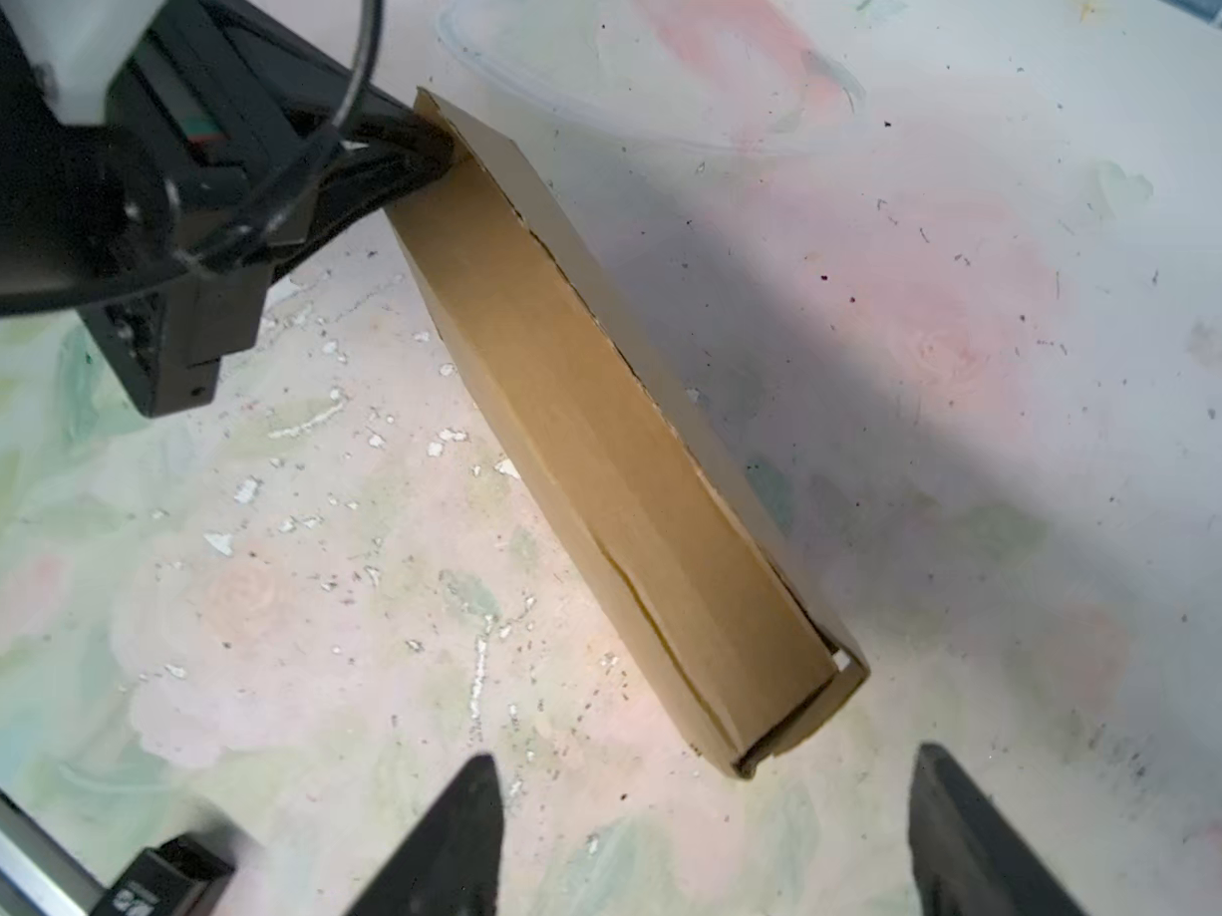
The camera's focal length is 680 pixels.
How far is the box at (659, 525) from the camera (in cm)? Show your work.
Real size ≈ 19.3 cm
Endpoints: (433, 183), (802, 741)
Size in the image = √((802 - 433)² + (741 - 183)²) = 669 px
Depth = focal length · real size / size in the image = 680 · 19.3 / 669 = 19.6 cm
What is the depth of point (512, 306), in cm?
21.0
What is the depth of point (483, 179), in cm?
22.0
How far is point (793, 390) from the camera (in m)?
0.362
